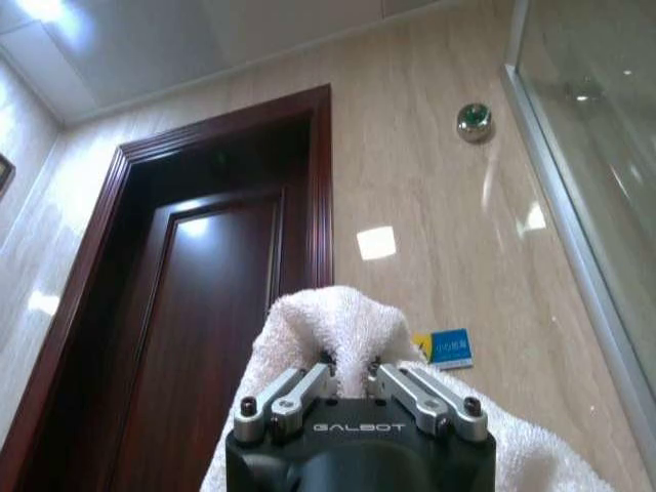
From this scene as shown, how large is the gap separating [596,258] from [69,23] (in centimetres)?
165.5

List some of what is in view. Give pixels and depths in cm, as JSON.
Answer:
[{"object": "towel", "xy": [338, 319], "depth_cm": 20.6}]

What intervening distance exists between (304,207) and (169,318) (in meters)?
0.48

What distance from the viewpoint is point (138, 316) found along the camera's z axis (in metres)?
1.02

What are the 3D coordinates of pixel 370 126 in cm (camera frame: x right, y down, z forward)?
(11.9, -28.0, 99.2)

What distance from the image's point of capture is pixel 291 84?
1.17m

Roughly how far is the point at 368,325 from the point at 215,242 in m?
0.97

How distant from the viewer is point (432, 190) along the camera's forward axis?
844 millimetres

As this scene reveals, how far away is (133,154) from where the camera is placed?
118.5 cm

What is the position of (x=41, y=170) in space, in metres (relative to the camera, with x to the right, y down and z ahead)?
(-1.130, -0.238, 1.299)

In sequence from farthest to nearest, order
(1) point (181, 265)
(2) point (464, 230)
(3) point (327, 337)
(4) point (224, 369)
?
(1) point (181, 265)
(4) point (224, 369)
(2) point (464, 230)
(3) point (327, 337)

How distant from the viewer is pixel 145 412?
882mm

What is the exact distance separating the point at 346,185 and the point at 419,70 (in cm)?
39.4

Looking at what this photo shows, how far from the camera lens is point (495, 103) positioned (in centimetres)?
91.6

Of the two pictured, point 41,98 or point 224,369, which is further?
point 41,98

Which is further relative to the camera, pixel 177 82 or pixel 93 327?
pixel 177 82

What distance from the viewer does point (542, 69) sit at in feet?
2.56

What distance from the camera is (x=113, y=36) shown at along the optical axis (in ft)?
3.95
